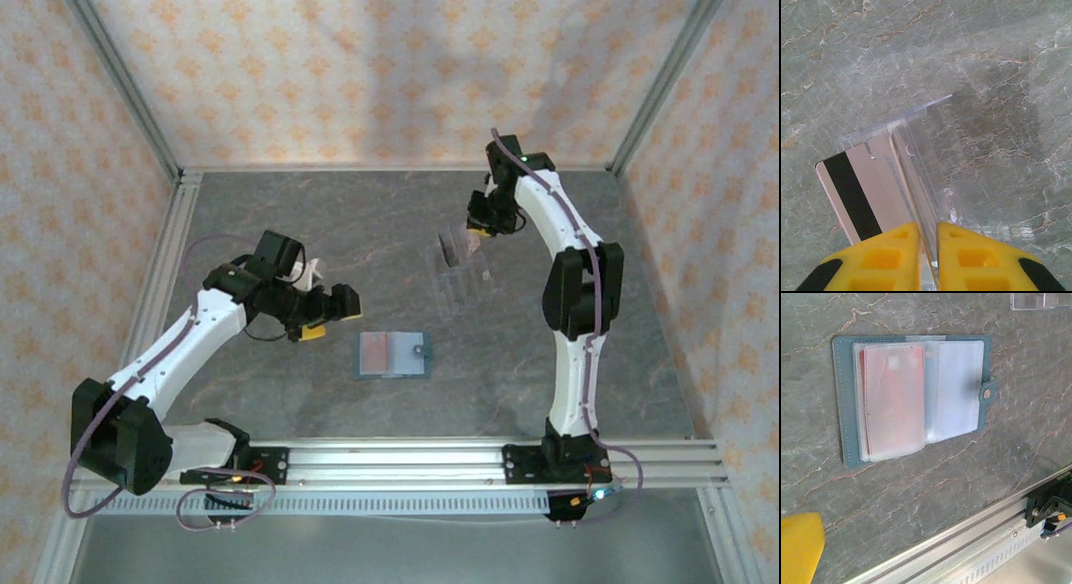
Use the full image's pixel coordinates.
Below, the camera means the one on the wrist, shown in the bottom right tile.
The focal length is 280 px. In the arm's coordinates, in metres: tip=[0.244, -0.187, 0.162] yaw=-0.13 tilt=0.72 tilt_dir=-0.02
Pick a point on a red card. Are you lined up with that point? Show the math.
Red card: pixel (893, 398)
Going straight down, the gripper lands at: (816, 407)
Offset right in the picture ≈ 0.055 m
Offset up in the picture ≈ -0.001 m
Picture right, in the arm's axes = (cos(yaw), sin(yaw)) = (cos(-0.13), sin(-0.13)) = (0.992, -0.130)
Picture up, in the arm's axes = (-sin(yaw), cos(yaw)) = (0.130, 0.992)
Move = offset right × picture right + offset up × picture up = 0.055 × (0.992, -0.130) + (-0.001) × (0.130, 0.992) = (0.054, -0.008) m
Goal = tip + move = (0.244, -0.187) + (0.054, -0.008) = (0.298, -0.195) m
Length of the move = √(0.054² + (-0.008)²) = 0.055 m
Lined up (within 0.02 m)? 0.055 ≥ 0.02, so no
